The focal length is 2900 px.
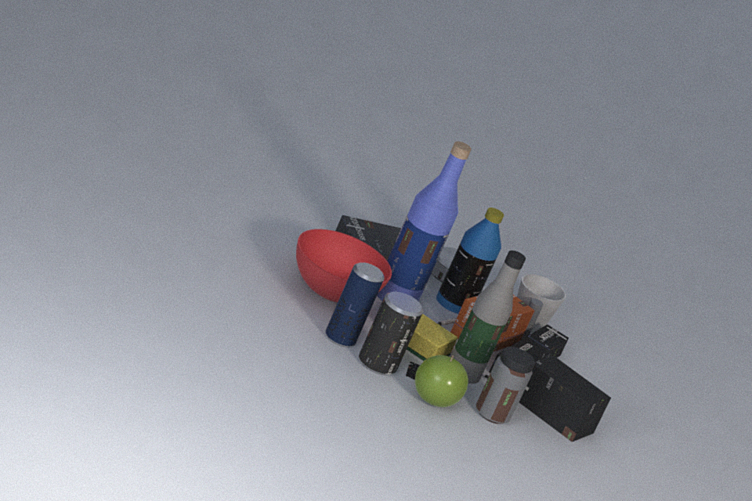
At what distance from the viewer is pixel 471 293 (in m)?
4.884

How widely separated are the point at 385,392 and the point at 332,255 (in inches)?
14.20

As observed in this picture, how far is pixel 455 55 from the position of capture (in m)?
5.897

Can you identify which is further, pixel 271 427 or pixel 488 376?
pixel 488 376

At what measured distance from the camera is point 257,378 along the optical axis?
14.613 ft

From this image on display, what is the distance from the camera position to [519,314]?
4.821m

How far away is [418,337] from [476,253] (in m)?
0.223

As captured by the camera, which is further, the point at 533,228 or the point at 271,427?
the point at 533,228

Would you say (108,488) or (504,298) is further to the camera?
(504,298)

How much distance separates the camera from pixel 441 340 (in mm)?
4706

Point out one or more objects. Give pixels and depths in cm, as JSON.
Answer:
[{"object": "bowl", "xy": [334, 261], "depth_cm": 484.3}]

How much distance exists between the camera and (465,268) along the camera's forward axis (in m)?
4.863

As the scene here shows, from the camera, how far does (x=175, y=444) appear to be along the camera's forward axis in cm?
419.9

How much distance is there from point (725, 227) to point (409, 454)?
1.426 m

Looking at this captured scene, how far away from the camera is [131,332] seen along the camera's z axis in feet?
14.537

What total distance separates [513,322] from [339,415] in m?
0.484

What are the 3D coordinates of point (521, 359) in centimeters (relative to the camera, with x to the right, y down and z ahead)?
(22.9, 17.3, 457.9)

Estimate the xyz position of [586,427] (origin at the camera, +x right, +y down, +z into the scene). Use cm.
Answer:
(33.9, 28.4, 466.8)
